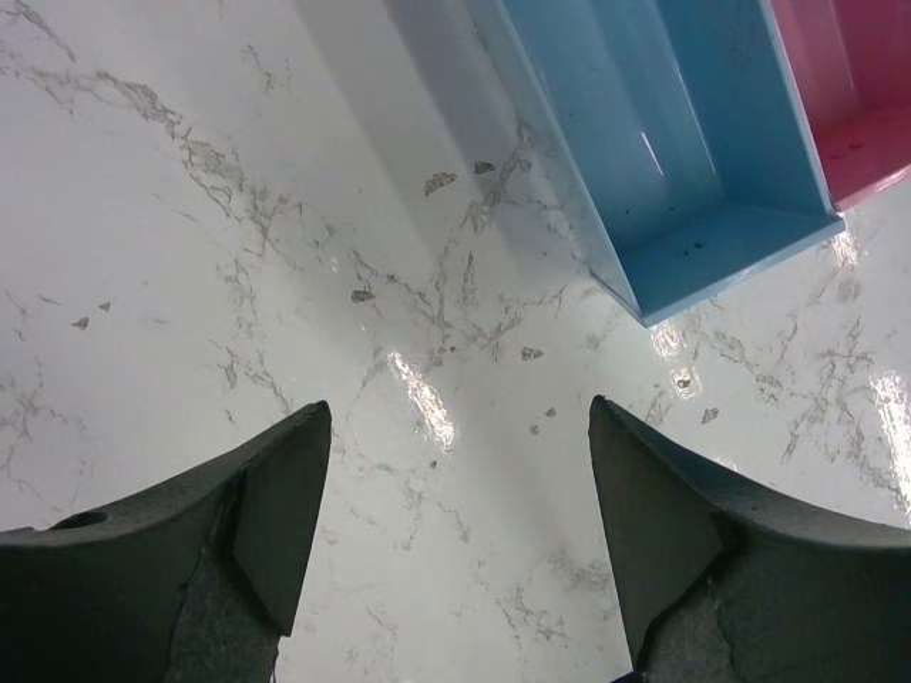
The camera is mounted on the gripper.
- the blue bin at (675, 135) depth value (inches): 9.7
